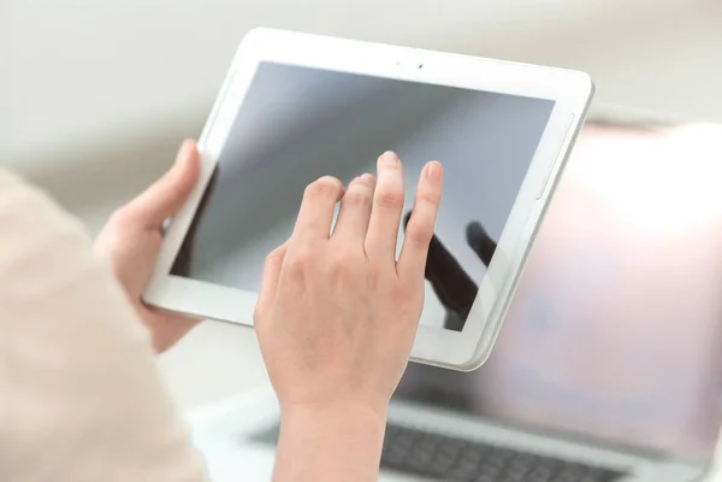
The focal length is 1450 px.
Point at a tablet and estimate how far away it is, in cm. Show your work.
Location: (343, 137)
Endpoints: (191, 195), (567, 152)
Span in the image = sqrt((567 - 191)^2 + (195 - 152)^2) = 378 px
Real span: about 24.5 cm
Distance from the camera = focal length * real span / span in the image = 1450 * 24.5 / 378 = 94.0 cm
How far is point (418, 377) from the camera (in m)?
0.993
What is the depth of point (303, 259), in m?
0.821
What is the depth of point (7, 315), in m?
0.629
